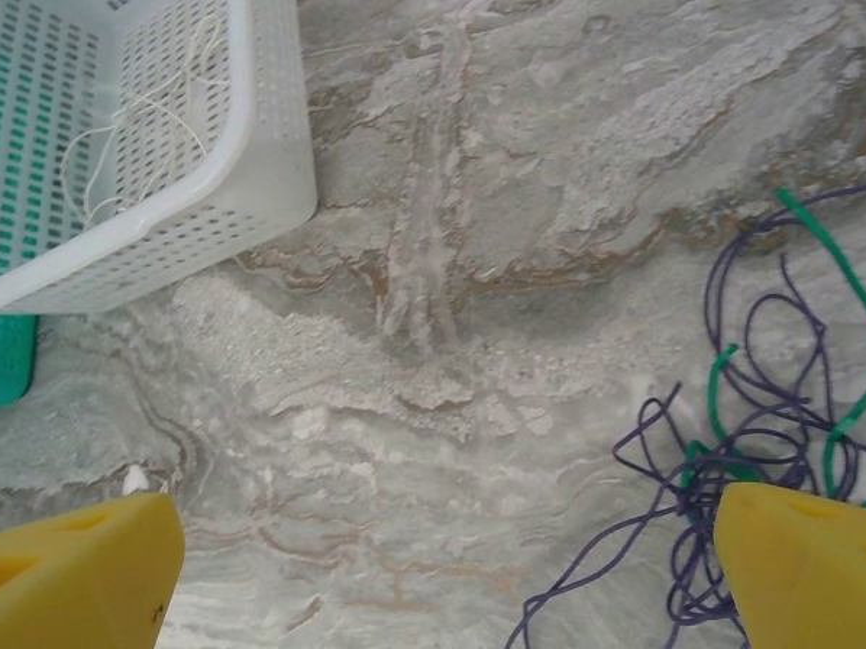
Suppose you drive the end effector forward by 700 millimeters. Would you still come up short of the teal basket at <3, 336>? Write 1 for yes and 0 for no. 0
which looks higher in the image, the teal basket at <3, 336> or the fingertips the teal basket at <3, 336>
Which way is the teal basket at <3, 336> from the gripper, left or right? left
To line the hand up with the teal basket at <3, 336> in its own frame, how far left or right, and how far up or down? left 312 millimeters / down 120 millimeters
